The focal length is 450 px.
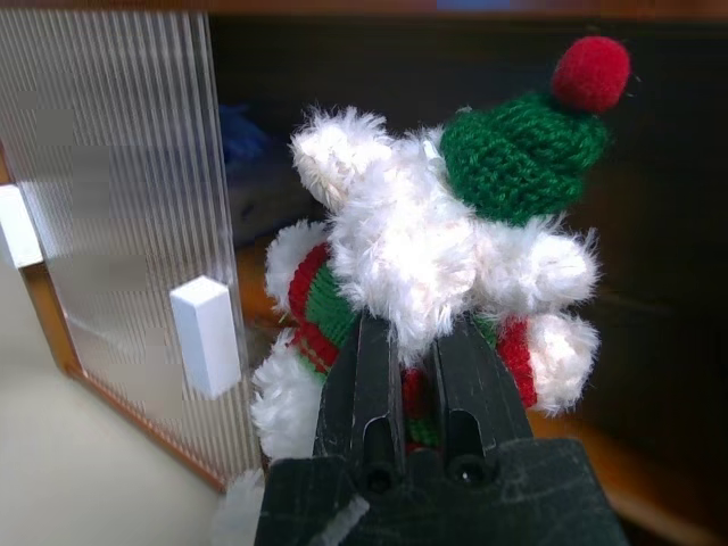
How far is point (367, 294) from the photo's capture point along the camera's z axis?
96 mm

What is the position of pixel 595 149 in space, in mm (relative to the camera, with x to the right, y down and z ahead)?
(50, -27, 93)

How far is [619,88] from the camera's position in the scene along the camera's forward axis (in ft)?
0.283

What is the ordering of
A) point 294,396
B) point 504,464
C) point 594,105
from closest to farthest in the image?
point 504,464
point 594,105
point 294,396

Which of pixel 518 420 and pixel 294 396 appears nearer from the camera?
pixel 518 420

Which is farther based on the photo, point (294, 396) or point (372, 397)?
point (294, 396)

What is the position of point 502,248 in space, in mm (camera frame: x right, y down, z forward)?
(31, -6, 97)

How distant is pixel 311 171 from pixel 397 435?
72 millimetres

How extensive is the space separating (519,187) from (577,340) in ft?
0.134

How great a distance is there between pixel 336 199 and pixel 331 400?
0.054 m

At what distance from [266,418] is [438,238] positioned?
0.241ft

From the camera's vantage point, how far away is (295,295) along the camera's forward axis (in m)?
0.128

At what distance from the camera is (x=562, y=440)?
0.064 metres

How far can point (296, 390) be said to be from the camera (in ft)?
0.408

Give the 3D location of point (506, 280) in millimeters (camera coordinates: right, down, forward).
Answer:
(32, 1, 96)

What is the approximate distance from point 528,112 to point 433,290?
45 millimetres

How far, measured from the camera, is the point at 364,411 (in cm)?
7.2

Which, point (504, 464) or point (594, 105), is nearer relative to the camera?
point (504, 464)

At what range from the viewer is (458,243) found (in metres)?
0.095

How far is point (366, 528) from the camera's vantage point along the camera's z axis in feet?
0.190

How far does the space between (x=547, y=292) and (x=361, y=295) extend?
0.134 feet

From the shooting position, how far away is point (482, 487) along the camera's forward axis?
61 millimetres

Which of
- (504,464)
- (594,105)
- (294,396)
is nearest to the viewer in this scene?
(504,464)
